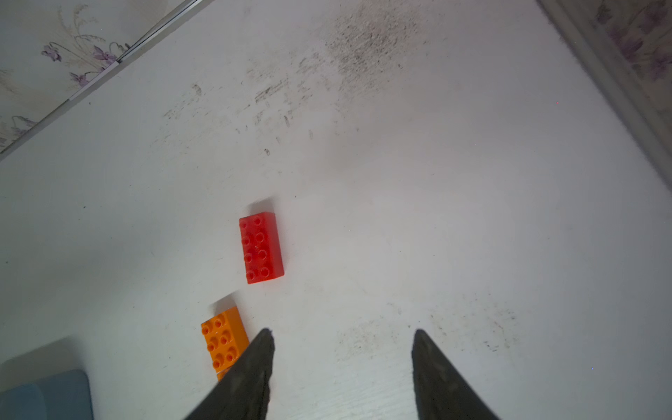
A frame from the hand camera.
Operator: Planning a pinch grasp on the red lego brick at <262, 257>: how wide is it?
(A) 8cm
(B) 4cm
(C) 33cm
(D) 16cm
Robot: (B) 4cm
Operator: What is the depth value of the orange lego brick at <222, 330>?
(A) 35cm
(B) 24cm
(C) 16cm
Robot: (B) 24cm
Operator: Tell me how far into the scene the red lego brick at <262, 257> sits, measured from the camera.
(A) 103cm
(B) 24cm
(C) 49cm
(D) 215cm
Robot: (B) 24cm
